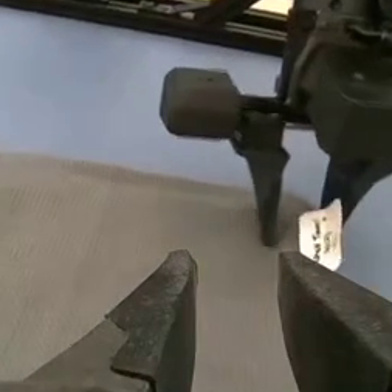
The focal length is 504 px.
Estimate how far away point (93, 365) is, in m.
0.06
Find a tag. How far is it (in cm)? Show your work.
Pixel: (321, 234)
Opposite edges: (298, 235), (341, 235)
Span in pixels = 341 - 298 = 43 px
Real span ≈ 2.8 cm
Distance = focal length × real span / span in pixels = 504 × 2.8 / 43 = 32.8 cm
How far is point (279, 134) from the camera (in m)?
0.29
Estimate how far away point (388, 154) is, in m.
0.24
